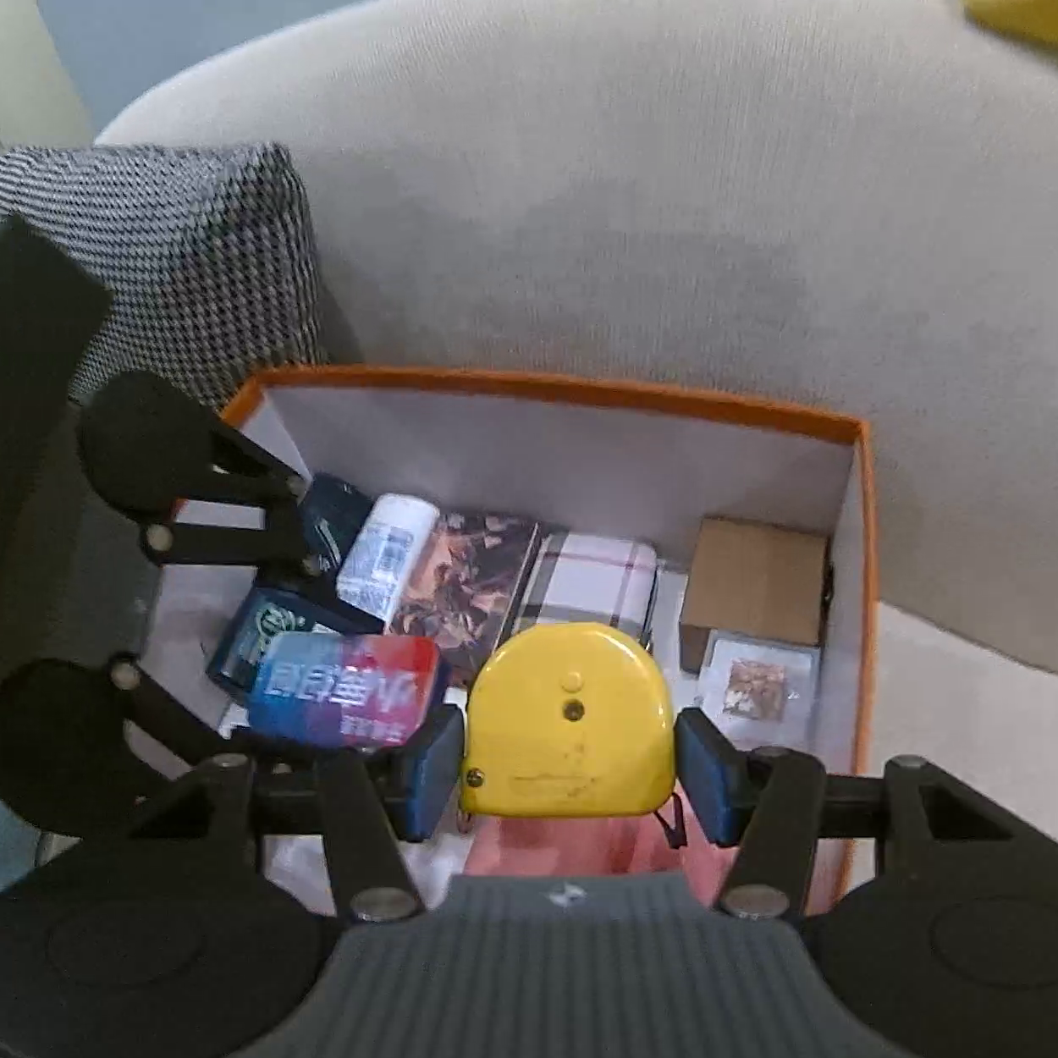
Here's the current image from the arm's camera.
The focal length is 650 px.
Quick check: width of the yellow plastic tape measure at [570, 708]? 0.042 metres.
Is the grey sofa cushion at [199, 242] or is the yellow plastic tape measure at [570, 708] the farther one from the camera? The grey sofa cushion.
